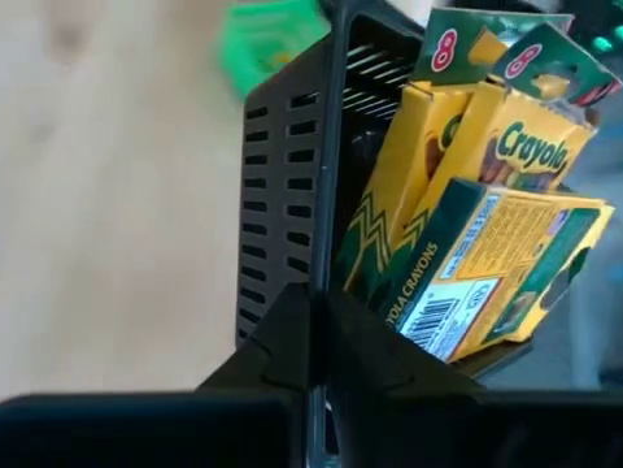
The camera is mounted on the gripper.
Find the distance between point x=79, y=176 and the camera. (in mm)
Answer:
I'd estimate 330 millimeters.
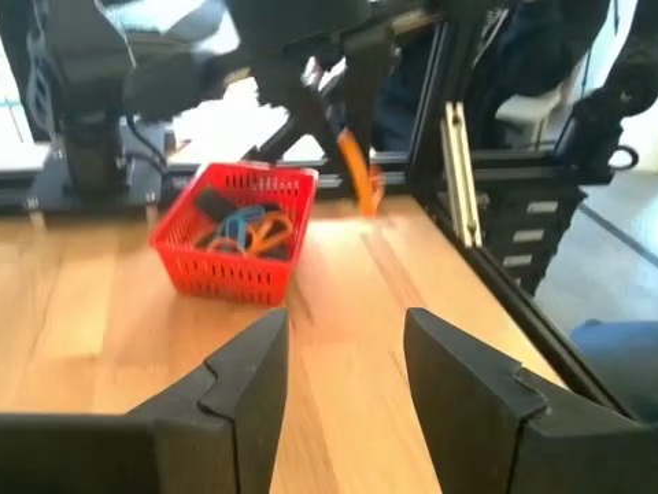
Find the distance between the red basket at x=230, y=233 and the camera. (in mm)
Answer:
I'd estimate 387 millimeters.
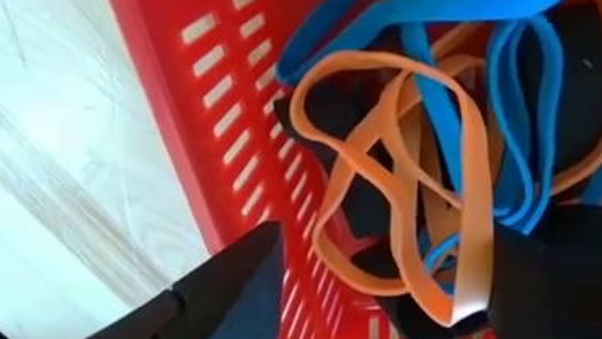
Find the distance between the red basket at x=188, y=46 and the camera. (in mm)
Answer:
I'd estimate 104 millimeters.
